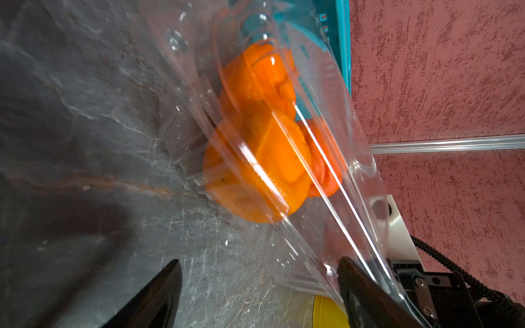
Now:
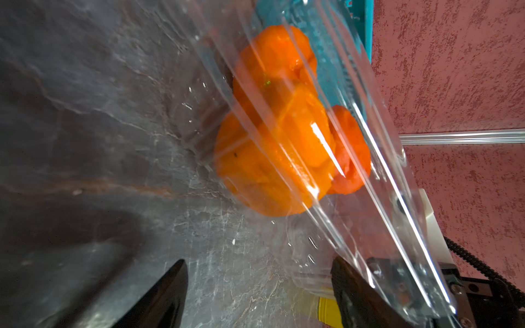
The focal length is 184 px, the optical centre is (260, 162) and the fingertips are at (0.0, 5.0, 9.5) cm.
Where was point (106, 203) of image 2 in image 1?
[111, 199]
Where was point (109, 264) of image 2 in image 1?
[111, 256]
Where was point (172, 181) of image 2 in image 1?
[170, 181]
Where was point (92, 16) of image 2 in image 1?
[104, 37]
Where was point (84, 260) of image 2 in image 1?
[90, 250]
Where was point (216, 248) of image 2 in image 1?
[209, 248]
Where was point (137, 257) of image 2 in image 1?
[137, 251]
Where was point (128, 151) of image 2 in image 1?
[131, 153]
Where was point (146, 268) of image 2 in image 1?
[145, 262]
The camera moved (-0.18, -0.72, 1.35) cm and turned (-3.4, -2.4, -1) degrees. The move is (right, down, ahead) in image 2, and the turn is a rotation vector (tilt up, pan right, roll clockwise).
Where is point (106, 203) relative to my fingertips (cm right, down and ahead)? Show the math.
Match in image 1: (111, 199)
Lens distortion: small
Without the rotation = (111, 199) rotated by (3.4, 2.4, 1) degrees = (124, 184)
Disparity in y = 184 - 203 = -19 px
Pixels from centre = 184 - 162 = 22 px
Depth = (focal length * move down - pixels from centre * move ahead) / disparity = (184 * (-0.72) - 22 * 1.35) / (-19) = (-132.48 - 29.7) / (-19) = -162.18 / (-19) = 8.5 cm
Right of the camera = (x - centre x) * depth / focal length = (106 - 260) * 8.5 / 184 = -7.1 cm
Down from the camera = (y - centre y) * depth / focal length = (203 - 162) * 8.5 / 184 = 1.9 cm
From the fingertips = (right, down, depth) - fingertips = (-7.1, 1.9, 8.5) - (0.0, 5.0, 9.5) = (-7.1, -3.1, -1.0) cm
Between the fingers? no
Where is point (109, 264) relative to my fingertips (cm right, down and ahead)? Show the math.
Match in image 1: (111, 256)
Lens distortion: small
Without the rotation = (111, 256) rotated by (3.4, 2.4, 1) degrees = (126, 238)
Disparity in y = 238 - 264 = -26 px
Pixels from centre = 238 - 162 = 76 px
Depth = (focal length * move down - pixels from centre * move ahead) / disparity = (184 * (-0.72) - 76 * 1.35) / (-26) = (-132.48 - 102.6) / (-26) = -235.08 / (-26) = 9.0 cm
Right of the camera ≈ -7.5 cm
Down from the camera ≈ 4.7 cm
From the fingertips = (right, down, depth) - fingertips = (-7.5, 4.7, 9.0) - (0.0, 5.0, 9.5) = (-7.5, -0.3, -0.5) cm
Between the fingers? no
